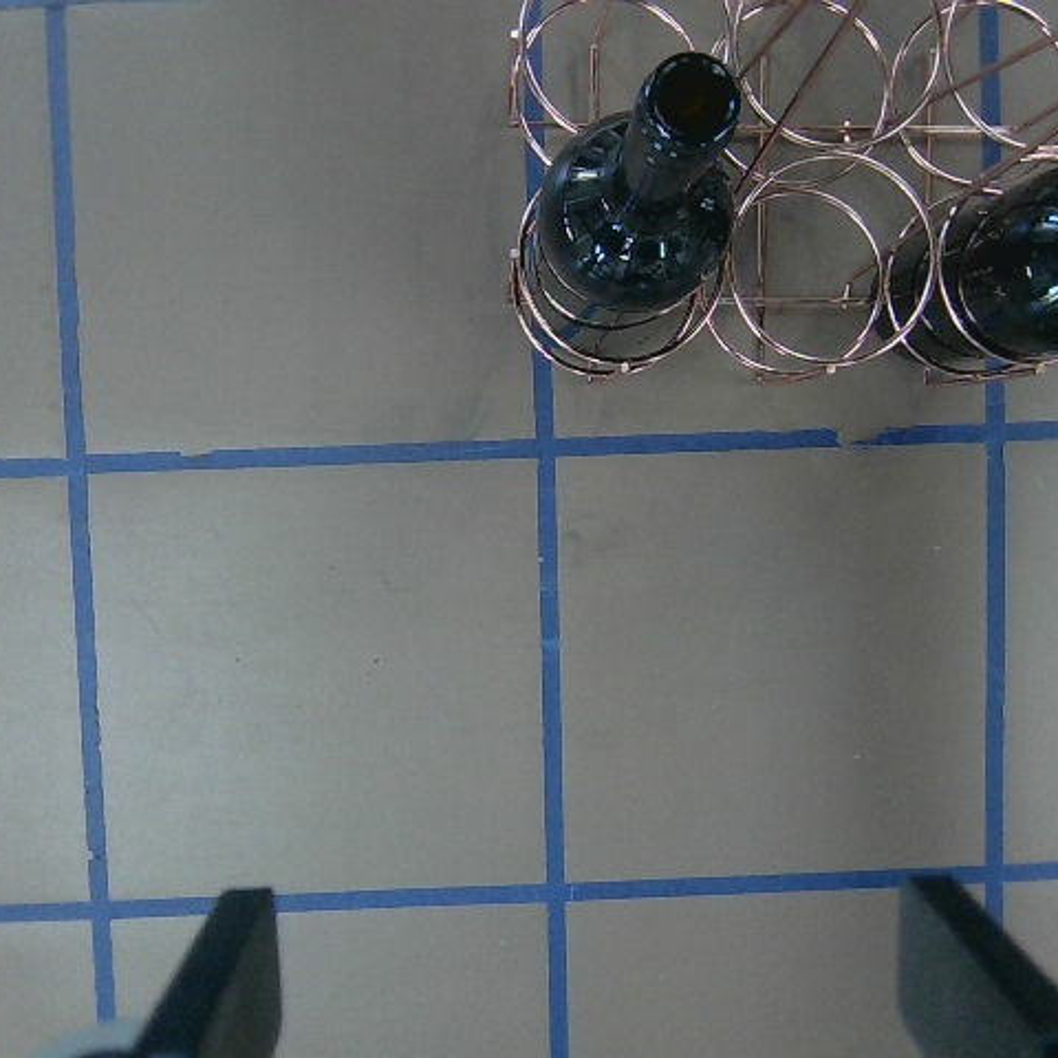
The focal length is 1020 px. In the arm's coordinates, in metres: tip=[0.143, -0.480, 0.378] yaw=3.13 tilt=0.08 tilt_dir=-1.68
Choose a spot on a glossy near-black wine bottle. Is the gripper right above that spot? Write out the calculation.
Glossy near-black wine bottle: pixel (635, 197)
Where the gripper would land: (525, 632)
Offset right in the image ≈ 0.034 m
Offset up in the image ≈ 0.163 m
Image right, in the arm's axes = (cos(yaw), sin(yaw)) = (cos(3.13), sin(3.13)) = (-1.000, 0.012)
Image up, in the arm's axes = (-sin(yaw), cos(yaw)) = (-0.012, -1.000)
Move = offset right × image right + offset up × image up = 0.034 × (-1.000, 0.012) + 0.163 × (-0.012, -1.000) = (-0.036, -0.163) m
Goal = tip + move = (0.143, -0.480) + (-0.036, -0.163) = (0.107, -0.643) m
Distance to move = √((-0.036)² + (-0.163)²) = 0.167 m
Lined up (within 0.02 m)? 0.167 ≥ 0.02, so no
